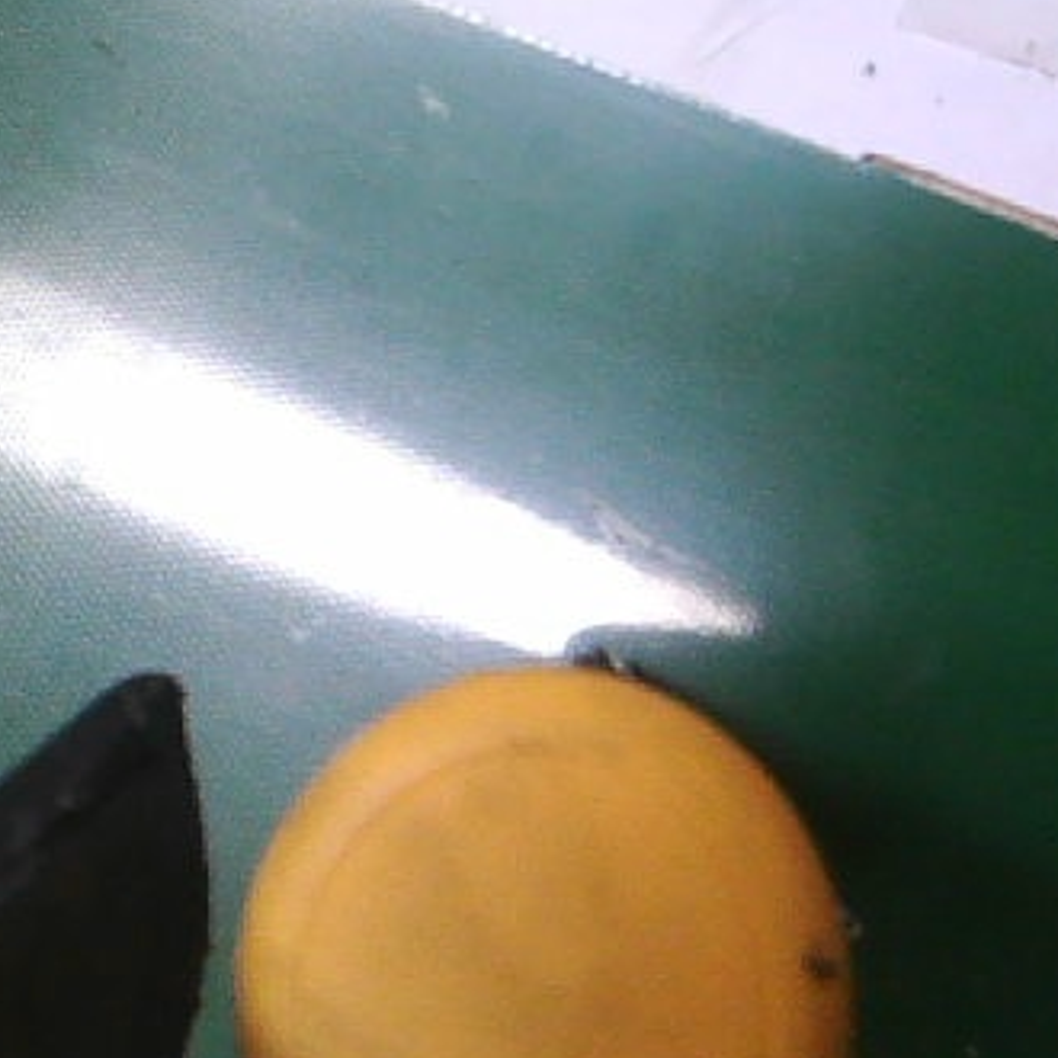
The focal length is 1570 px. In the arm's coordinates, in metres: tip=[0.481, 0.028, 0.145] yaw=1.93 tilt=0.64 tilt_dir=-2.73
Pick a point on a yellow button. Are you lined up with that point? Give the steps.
Yellow button: at (549, 928)
Going straight down, the gripper lands at: (676, 781)
Offset right in the image ~ -0.009 m
Offset up in the image ~ -0.009 m
Image right, in the arm's axes = (cos(yaw), sin(yaw)) = (cos(1.93), sin(1.93)) = (-0.352, 0.936)
Image up, in the arm's axes = (-sin(yaw), cos(yaw)) = (-0.936, -0.352)
Move = offset right * image right + offset up * image up = -0.009 * (-0.352, 0.936) + (-0.009) * (-0.936, -0.352) = (0.012, -0.005) m
Target = tip + move = (0.481, 0.028) + (0.012, -0.005) = (0.493, 0.023) m
Length of the move = sqrt(0.012**2 + (-0.005)**2) = 0.013 m
Lined up (within 0.02 m)? 0.013 < 0.02, so yes
